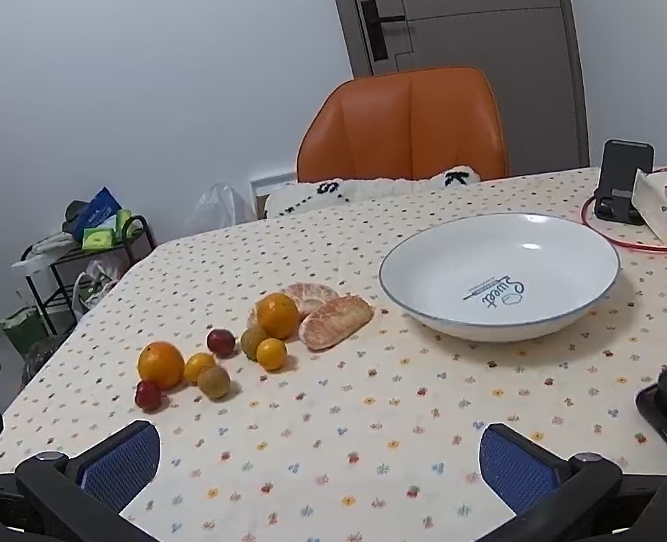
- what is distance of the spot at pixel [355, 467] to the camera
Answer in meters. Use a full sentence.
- From the viewpoint of this photo, the spot at pixel [355, 467] is 0.28 m away.
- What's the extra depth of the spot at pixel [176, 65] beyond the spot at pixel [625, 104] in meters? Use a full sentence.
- Along the optical axis, the spot at pixel [176, 65] lies beyond the spot at pixel [625, 104] by 0.44 m.
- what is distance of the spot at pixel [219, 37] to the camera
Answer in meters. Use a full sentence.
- Along the camera's viewing axis, the spot at pixel [219, 37] is 1.75 m out.
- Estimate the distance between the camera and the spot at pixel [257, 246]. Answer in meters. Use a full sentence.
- In camera coordinates, the spot at pixel [257, 246] has a depth of 0.66 m.
